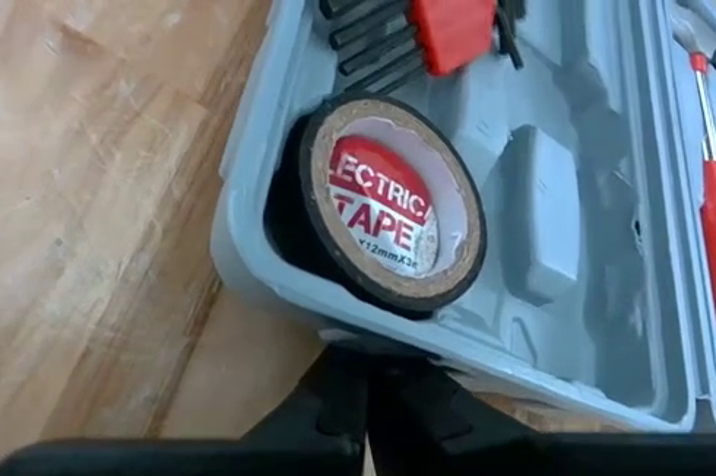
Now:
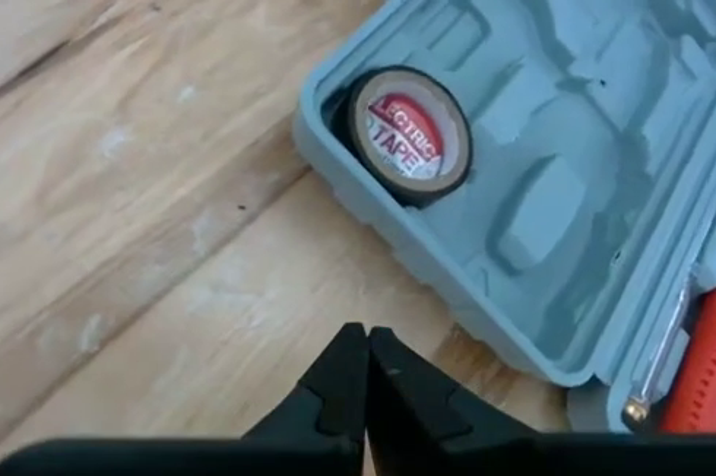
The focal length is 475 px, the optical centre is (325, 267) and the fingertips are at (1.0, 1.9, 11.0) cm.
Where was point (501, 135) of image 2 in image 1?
[493, 139]
